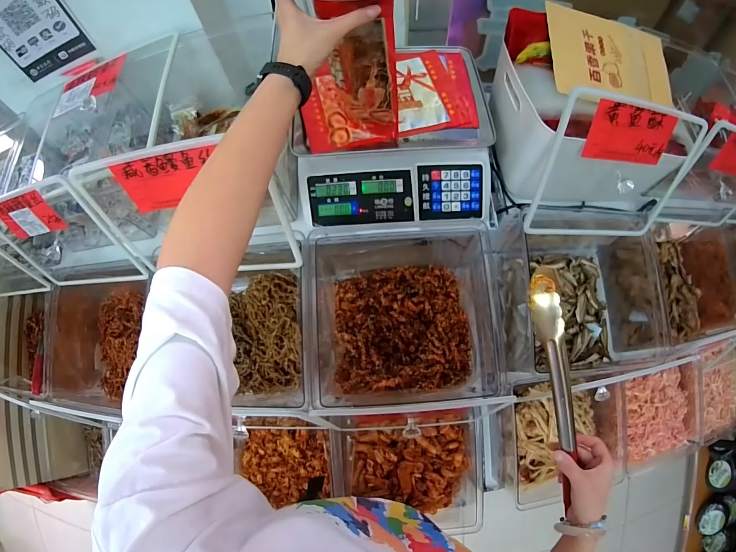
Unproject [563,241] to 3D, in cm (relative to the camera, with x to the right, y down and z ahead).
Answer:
(44.4, -7.9, 77.6)

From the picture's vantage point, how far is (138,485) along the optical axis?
16.9 cm

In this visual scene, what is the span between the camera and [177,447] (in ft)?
0.65

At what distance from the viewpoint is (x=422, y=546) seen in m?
0.29

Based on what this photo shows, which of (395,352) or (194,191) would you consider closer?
(194,191)

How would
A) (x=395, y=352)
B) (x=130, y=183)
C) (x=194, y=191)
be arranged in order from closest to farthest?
(x=194, y=191)
(x=130, y=183)
(x=395, y=352)

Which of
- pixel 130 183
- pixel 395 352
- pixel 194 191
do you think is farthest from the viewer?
pixel 395 352

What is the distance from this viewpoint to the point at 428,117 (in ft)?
1.89

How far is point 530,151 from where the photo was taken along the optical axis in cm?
52.5

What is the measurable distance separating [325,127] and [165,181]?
10.78 inches

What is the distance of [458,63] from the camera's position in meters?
0.59

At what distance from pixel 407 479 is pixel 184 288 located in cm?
67.1

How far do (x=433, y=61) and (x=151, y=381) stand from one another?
2.140ft

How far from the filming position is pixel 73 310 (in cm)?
73.2

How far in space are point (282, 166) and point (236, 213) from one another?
14.01 inches

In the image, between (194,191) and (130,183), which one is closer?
(194,191)

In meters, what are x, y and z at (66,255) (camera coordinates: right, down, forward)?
(-0.694, -0.051, 0.665)

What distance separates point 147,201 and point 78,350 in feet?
1.71

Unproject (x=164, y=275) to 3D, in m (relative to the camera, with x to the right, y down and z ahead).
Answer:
(-0.163, -0.001, 0.272)

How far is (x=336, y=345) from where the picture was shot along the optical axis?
0.68 m

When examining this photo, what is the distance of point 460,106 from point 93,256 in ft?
2.63

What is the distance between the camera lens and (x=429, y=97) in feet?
1.93
